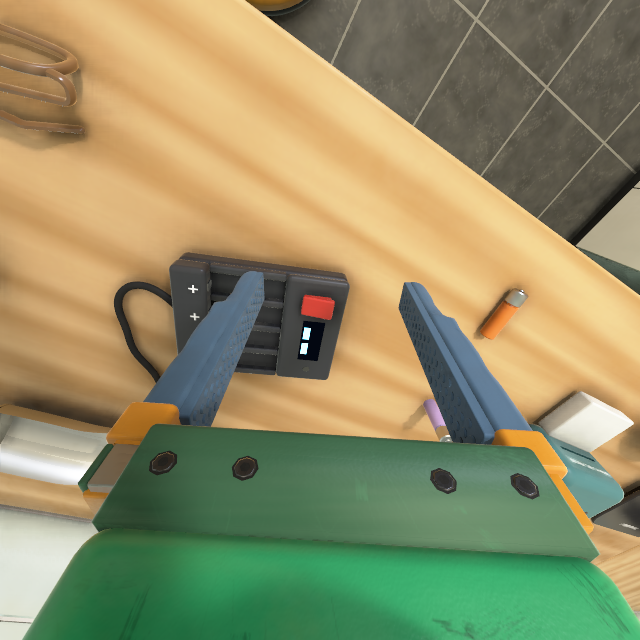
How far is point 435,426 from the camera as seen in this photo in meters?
0.305

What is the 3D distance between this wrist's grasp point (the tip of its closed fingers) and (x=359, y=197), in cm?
9.0

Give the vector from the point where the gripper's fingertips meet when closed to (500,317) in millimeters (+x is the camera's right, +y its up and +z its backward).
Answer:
(155, -14, -98)

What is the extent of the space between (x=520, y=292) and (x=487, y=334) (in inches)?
1.79

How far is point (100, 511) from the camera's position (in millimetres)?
47

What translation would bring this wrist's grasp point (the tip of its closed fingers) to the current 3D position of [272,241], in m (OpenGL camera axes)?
(-0.044, 0.044, -0.062)

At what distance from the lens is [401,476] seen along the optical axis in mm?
55

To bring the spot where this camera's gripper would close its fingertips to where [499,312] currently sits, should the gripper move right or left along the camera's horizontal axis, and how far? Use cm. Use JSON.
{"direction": "right", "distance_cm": 15.4}

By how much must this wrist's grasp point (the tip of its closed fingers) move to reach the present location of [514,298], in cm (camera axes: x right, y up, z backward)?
(16.1, 0.2, -8.9)

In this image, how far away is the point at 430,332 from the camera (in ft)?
0.393

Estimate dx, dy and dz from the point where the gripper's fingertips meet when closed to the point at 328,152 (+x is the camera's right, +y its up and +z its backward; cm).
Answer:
(-0.1, 9.7, -3.3)

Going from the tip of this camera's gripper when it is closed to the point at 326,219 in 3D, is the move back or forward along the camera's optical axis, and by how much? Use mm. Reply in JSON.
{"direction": "forward", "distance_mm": 56}

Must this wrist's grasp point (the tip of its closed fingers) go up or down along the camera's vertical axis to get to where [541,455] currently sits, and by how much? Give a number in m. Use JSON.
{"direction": "down", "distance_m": 0.049}

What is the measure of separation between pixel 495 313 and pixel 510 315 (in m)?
0.012

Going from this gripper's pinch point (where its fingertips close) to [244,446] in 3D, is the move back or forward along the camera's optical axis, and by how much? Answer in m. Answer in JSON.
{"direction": "back", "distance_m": 0.108}

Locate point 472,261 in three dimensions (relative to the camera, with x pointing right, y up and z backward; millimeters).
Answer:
(128, 49, -248)

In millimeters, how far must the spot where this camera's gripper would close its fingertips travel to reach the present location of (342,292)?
61

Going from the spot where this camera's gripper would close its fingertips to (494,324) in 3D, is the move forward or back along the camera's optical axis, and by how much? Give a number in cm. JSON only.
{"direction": "forward", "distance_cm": 10.2}

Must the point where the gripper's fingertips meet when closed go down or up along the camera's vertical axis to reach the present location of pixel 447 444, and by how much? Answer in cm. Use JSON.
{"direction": "down", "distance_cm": 4.3}
